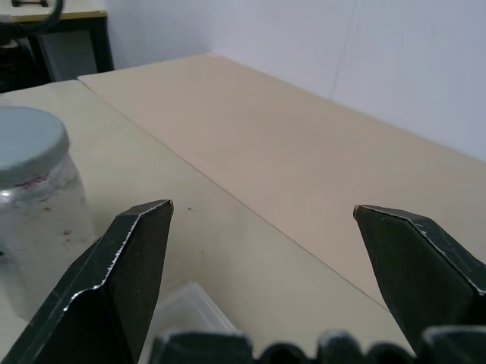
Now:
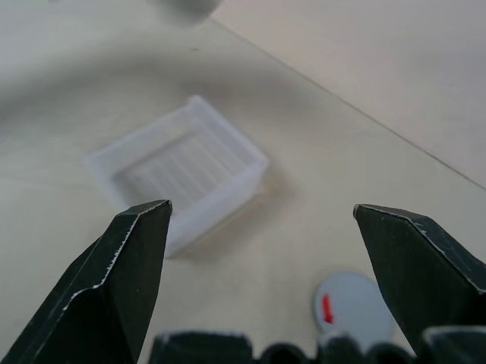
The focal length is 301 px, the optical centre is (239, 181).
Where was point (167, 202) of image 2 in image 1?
on the gripper
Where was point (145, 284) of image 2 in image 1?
on the gripper
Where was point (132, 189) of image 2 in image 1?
out of view
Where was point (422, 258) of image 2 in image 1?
on the gripper
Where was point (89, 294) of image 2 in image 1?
on the gripper
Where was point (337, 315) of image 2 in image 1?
out of view
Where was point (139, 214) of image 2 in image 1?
on the gripper
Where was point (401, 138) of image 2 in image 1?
hidden
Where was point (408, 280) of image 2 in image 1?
on the gripper
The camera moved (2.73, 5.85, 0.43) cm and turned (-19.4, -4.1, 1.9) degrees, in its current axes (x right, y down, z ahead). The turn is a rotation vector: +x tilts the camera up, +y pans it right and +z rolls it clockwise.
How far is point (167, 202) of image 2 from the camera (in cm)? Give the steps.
Same point in image 1: it moves with the camera, so can't triangulate
Estimated depth ~ 10.3 cm
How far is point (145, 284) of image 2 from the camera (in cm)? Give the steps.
Same point in image 1: it moves with the camera, so can't triangulate
Estimated depth ~ 7.7 cm
